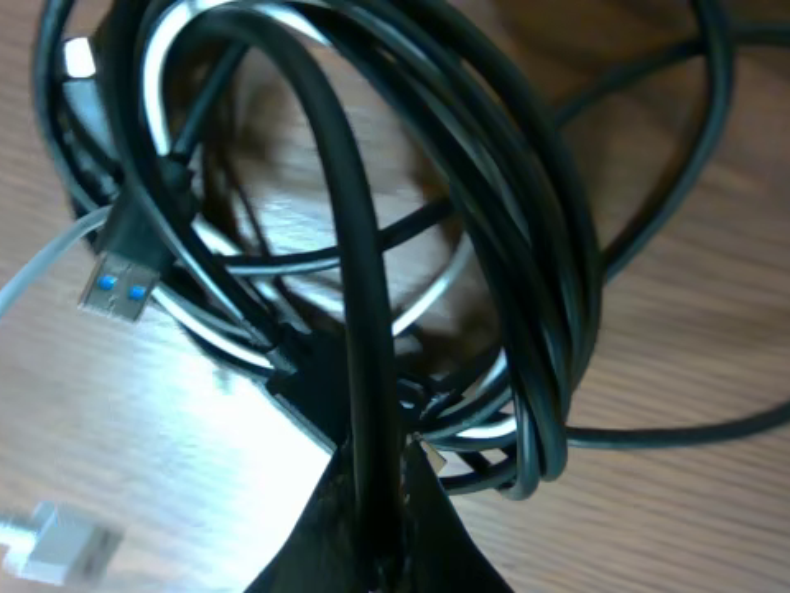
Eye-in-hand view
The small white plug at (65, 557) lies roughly 16.5cm from the fingertips.
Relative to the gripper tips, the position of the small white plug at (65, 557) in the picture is lower.
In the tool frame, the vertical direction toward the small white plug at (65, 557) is down.
